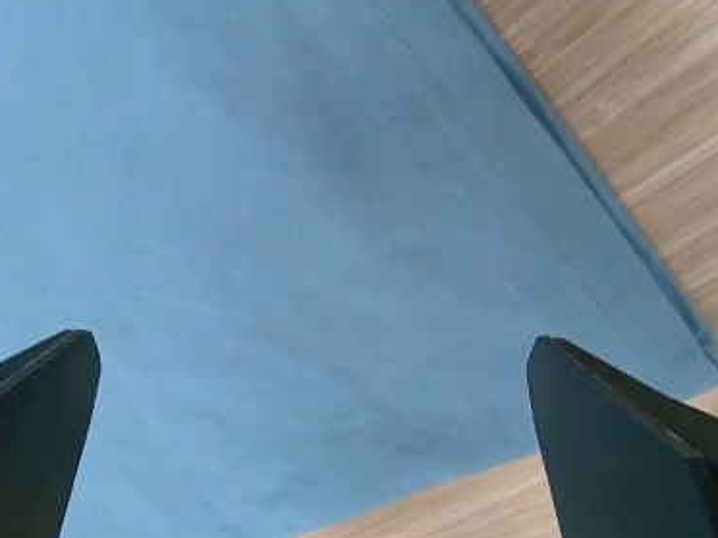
Question: In this picture, how far from the camera is the spot at pixel 51,14 in mm? Roughly is fine.
Answer: 261

Question: In this picture, how far from the camera is the spot at pixel 481,419 in mm? Roughly is fine.
Answer: 255

Question: In this picture, how far from the camera is the spot at pixel 213,386 in mm? Roughly is fine.
Answer: 297

Question: In this picture, how far from the camera is the spot at pixel 8,297 in mm? Roughly is fine.
Answer: 325

Question: In this picture, how far from the camera is the spot at pixel 4,394 in mm? Roughly is fine.
Answer: 104

Question: In this picture, how far from the camera is the spot at pixel 425,301 in mm? Roughly is fine.
Answer: 247

Question: Report the depth value at the spot at pixel 298,290. Measure in mm. Roughly is fine.
Answer: 264

